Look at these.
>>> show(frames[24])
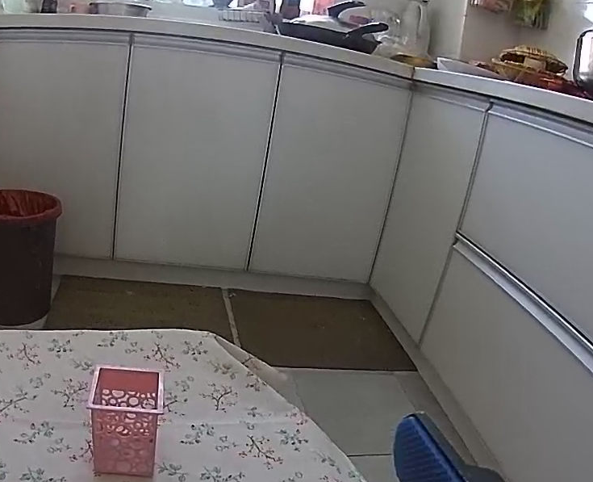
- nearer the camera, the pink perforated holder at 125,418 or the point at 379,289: pink perforated holder at 125,418
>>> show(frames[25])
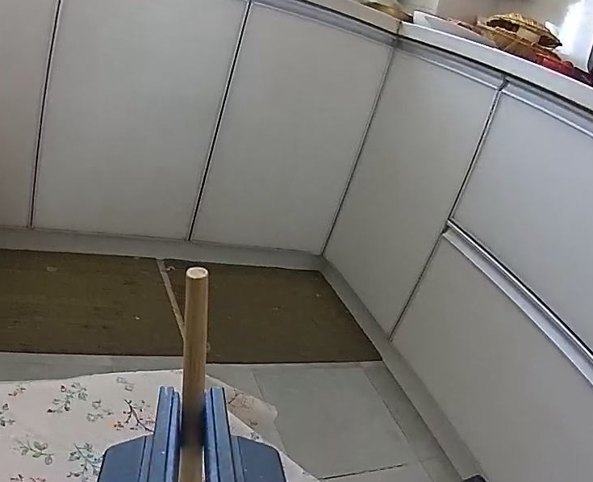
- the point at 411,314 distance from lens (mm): 1107
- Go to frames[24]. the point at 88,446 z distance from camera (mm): 507
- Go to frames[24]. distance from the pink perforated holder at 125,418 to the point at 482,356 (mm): 806
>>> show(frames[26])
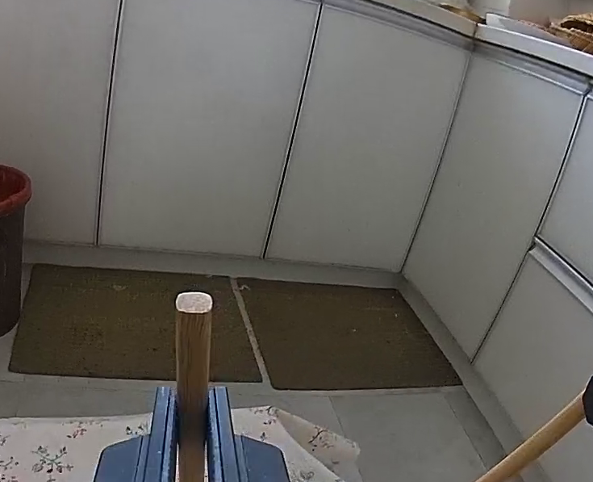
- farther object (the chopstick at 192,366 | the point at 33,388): point at 33,388
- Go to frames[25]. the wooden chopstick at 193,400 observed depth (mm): 115
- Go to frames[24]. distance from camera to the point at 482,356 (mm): 1009
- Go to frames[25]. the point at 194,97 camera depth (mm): 1079
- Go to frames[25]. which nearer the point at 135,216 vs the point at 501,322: point at 501,322
